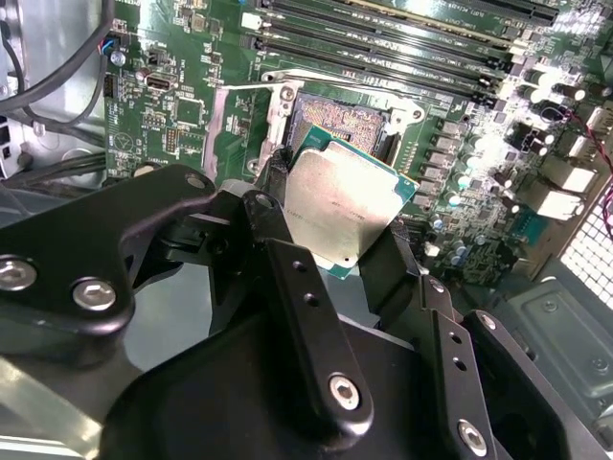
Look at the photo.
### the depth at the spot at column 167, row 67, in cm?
Approx. 22.1cm.

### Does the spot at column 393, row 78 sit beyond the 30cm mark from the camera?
No.

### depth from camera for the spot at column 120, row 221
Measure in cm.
Approx. 8.1cm.

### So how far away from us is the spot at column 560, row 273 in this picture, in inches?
Approx. 9.7in.

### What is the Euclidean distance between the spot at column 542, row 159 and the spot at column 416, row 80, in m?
Approx. 0.107m.

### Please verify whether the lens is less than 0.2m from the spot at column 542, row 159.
No.

